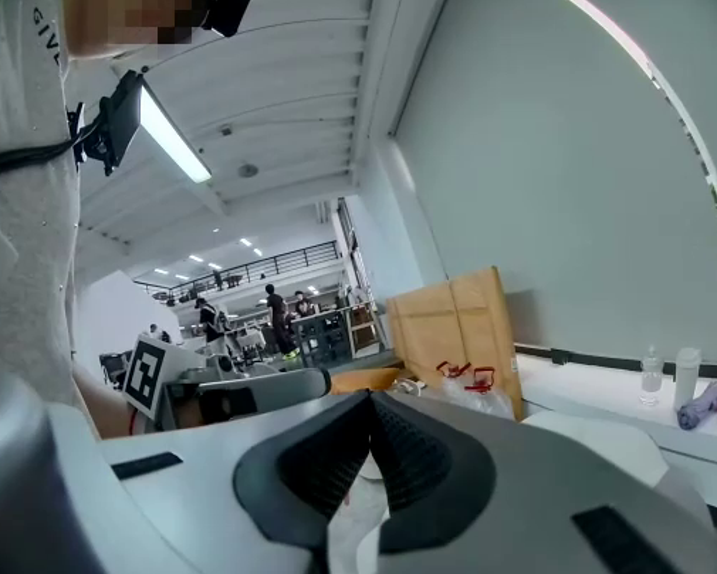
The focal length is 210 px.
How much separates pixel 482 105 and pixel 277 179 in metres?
2.677

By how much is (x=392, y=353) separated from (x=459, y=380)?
1975 millimetres

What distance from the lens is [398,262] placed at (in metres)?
2.323

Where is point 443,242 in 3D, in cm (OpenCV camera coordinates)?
(75.1, -39.6, 177.5)

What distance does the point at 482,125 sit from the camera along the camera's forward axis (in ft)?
3.126

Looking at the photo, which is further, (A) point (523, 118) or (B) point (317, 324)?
(B) point (317, 324)

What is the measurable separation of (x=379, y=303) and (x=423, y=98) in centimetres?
276.5

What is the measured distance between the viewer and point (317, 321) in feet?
11.512

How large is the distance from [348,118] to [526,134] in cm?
197.7

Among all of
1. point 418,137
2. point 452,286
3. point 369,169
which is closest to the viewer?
point 452,286

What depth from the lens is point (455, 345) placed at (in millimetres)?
1442

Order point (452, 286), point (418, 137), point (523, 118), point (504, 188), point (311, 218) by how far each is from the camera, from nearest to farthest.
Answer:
point (523, 118), point (504, 188), point (452, 286), point (418, 137), point (311, 218)

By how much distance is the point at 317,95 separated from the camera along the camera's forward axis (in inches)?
64.43

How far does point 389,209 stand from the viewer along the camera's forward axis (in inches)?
84.87

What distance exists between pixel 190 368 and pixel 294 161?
2961mm

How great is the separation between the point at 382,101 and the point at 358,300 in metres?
2.572

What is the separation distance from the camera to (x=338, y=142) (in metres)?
2.388

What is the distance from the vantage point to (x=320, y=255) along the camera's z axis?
4736 millimetres

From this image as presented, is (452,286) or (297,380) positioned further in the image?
(452,286)

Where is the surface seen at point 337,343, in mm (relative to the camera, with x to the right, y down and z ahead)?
(-362, 948, 3532)

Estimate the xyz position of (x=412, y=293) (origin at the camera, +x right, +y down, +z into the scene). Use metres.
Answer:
(0.530, 0.064, 2.050)

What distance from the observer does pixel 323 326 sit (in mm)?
3524

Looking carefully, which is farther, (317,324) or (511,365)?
(317,324)
